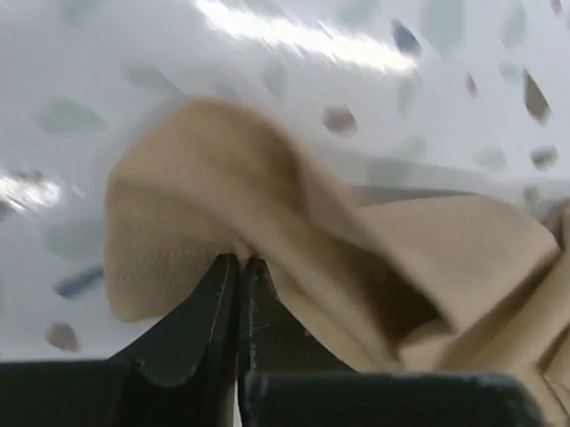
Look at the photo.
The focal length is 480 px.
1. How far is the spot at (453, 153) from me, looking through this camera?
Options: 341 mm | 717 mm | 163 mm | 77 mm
163 mm
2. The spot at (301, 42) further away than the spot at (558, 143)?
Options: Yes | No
No
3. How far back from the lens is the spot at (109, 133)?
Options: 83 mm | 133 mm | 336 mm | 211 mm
133 mm
